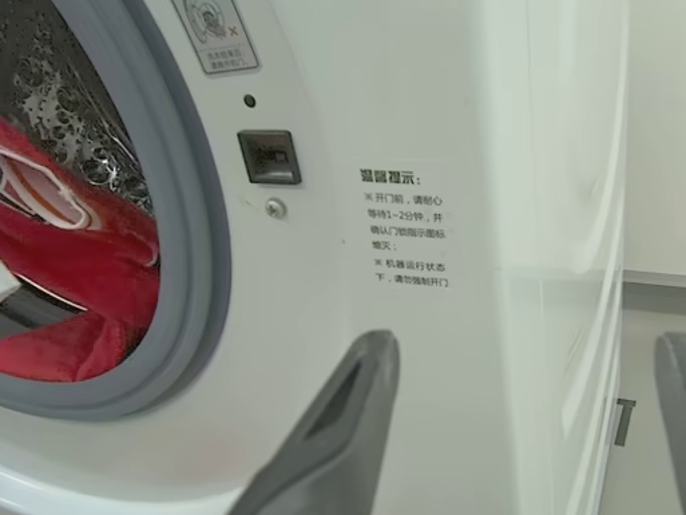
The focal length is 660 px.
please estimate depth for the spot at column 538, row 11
25.4 cm
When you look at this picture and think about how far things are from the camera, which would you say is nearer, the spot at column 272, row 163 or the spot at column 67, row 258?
the spot at column 272, row 163
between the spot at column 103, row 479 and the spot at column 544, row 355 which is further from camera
the spot at column 103, row 479
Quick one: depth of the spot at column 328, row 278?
29.2 cm
